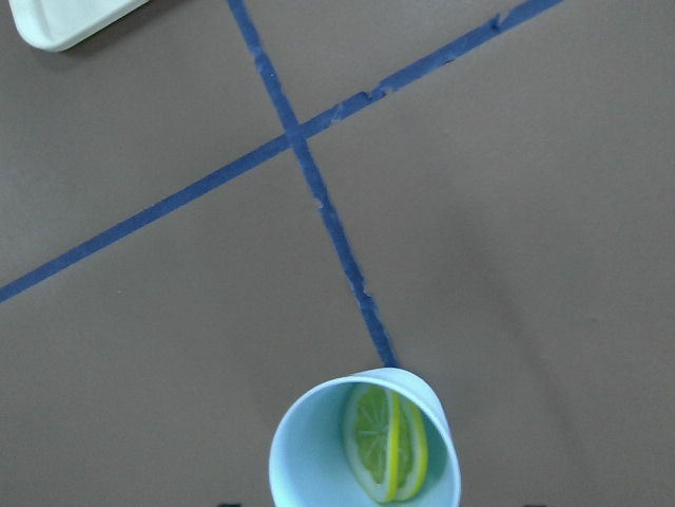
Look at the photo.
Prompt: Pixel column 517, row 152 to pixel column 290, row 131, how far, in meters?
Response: 0.132 metres

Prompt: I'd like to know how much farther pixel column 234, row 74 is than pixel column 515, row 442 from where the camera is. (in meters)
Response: 0.053 metres

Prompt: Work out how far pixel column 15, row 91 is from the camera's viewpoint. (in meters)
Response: 0.354 metres

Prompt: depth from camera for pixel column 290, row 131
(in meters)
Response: 0.298 metres

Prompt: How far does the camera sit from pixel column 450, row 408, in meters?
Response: 0.266 metres

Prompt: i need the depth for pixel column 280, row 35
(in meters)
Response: 0.304 metres

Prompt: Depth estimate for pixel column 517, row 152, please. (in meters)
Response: 0.265 metres

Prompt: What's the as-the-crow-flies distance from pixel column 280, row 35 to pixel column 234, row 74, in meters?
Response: 0.037 metres

